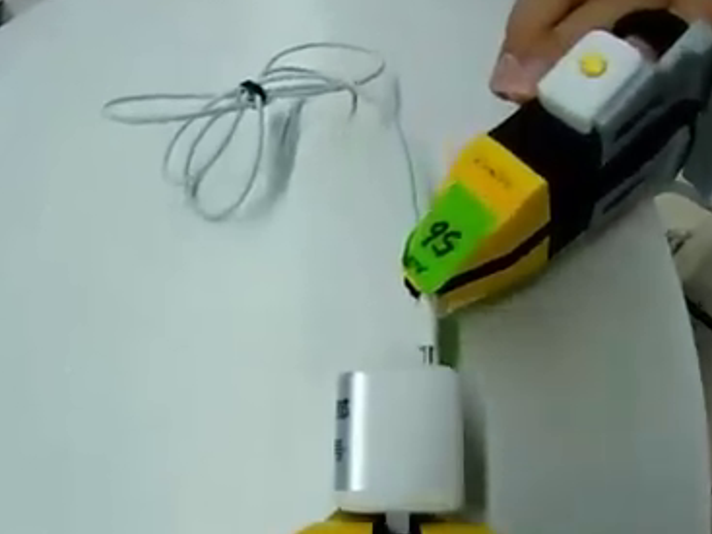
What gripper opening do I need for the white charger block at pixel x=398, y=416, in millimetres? 34 millimetres
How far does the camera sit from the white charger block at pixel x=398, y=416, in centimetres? 10.4 centimetres
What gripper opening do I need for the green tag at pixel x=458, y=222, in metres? 0.017 metres
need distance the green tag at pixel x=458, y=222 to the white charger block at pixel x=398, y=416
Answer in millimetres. 56 millimetres
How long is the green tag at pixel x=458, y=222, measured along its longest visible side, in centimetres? 3.1 centimetres
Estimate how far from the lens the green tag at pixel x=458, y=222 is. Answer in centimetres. 11.3 centimetres
